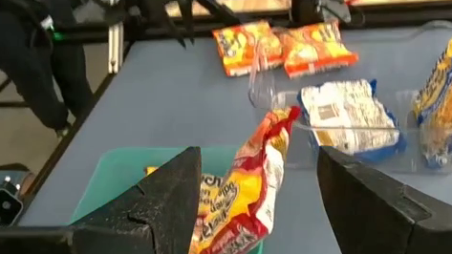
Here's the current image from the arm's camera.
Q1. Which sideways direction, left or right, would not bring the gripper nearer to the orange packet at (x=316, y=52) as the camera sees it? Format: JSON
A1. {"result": "left"}

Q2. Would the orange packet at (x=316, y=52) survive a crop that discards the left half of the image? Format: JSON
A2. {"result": "yes"}

